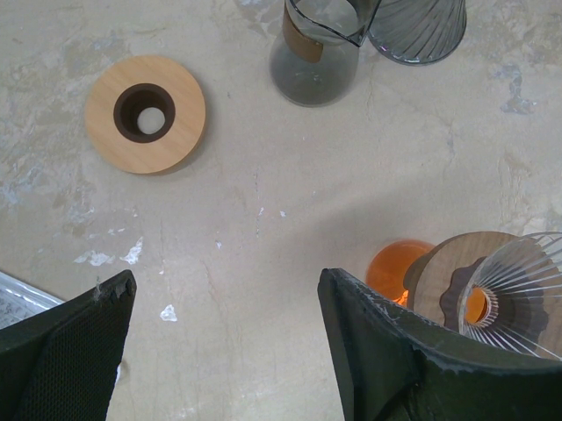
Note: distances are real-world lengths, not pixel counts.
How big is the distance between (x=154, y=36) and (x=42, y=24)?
125mm

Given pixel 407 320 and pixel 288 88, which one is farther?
pixel 288 88

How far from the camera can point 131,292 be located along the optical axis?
0.14 metres

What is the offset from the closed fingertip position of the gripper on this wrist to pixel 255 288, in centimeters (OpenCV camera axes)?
(-0.7, 5.2, 22.8)

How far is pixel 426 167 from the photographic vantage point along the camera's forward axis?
398mm

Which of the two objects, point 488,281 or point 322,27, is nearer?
point 488,281

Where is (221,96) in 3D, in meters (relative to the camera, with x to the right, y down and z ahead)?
(-0.063, -0.119, 0.394)

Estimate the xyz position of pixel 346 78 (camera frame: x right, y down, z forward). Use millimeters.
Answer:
(63, -130, 376)

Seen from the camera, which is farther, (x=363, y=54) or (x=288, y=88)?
(x=363, y=54)

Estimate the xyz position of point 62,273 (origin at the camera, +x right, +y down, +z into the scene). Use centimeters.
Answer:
(-22.2, 6.4, 36.6)

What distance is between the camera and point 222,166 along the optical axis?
38.6 cm

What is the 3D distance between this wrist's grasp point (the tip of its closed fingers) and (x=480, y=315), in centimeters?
19.7

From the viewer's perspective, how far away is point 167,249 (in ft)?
1.23

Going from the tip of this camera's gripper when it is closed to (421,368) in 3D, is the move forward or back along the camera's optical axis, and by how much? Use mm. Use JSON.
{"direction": "back", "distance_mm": 70}

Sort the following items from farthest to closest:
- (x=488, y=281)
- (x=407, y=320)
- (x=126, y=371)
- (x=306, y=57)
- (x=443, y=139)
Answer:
(x=443, y=139) → (x=126, y=371) → (x=306, y=57) → (x=488, y=281) → (x=407, y=320)

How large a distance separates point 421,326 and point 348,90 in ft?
1.13

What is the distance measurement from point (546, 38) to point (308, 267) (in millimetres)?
351

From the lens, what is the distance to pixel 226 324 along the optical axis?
37.0 centimetres

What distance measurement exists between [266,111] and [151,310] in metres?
0.23

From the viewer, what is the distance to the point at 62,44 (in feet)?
1.28

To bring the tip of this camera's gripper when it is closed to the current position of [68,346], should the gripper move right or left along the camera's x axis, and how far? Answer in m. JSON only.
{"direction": "left", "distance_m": 0.035}

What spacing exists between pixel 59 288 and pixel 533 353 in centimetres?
39.8

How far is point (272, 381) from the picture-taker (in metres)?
0.37

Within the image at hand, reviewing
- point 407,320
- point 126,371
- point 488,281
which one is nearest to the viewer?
point 407,320

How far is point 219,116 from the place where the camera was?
15.40 inches

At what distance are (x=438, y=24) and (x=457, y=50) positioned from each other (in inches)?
1.36

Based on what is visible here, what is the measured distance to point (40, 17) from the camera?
0.39 m
